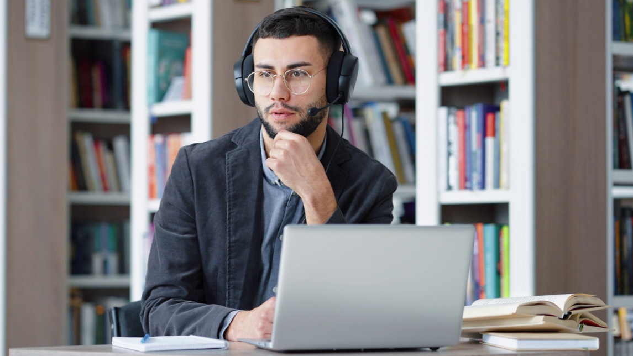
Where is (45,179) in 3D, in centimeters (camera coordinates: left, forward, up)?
(126, 376, -1)

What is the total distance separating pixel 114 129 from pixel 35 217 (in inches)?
35.5

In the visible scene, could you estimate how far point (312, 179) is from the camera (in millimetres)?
1519

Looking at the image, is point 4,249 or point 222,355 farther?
point 4,249

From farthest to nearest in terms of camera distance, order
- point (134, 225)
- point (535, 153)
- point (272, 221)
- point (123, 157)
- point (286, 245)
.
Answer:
point (123, 157), point (134, 225), point (535, 153), point (272, 221), point (286, 245)

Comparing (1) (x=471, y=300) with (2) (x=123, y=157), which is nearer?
(1) (x=471, y=300)

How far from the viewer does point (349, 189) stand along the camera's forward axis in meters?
1.76

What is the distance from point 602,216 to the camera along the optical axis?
2582mm

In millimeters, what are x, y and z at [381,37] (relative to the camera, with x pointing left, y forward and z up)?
(-300, 3697, 647)

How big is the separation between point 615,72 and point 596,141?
0.39 m

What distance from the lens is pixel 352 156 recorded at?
73.0 inches

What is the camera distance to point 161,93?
3261mm

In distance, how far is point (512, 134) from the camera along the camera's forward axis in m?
2.55

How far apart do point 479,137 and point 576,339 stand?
1433 mm

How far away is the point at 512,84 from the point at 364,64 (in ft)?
3.66

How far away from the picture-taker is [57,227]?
12.4 ft

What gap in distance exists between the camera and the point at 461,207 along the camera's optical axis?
2773 mm

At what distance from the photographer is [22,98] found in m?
3.72

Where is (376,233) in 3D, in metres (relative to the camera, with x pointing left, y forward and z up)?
(-0.08, 1.13, -0.08)

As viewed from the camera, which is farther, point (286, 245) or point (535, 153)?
point (535, 153)

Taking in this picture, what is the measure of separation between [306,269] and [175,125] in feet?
7.73

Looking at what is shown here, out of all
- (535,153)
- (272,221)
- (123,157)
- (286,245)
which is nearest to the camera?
(286,245)

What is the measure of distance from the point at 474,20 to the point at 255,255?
138cm
